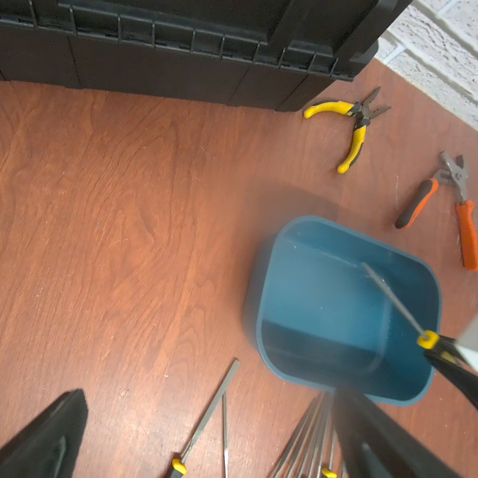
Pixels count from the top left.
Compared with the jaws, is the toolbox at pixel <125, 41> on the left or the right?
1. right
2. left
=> 2.
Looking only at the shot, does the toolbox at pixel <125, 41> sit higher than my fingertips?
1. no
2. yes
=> 2.
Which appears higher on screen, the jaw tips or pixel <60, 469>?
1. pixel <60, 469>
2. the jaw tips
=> 2.
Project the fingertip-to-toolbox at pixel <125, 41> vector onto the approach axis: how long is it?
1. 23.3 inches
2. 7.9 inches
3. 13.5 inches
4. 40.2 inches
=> 2.
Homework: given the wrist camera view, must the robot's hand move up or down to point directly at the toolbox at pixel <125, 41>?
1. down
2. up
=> 2.
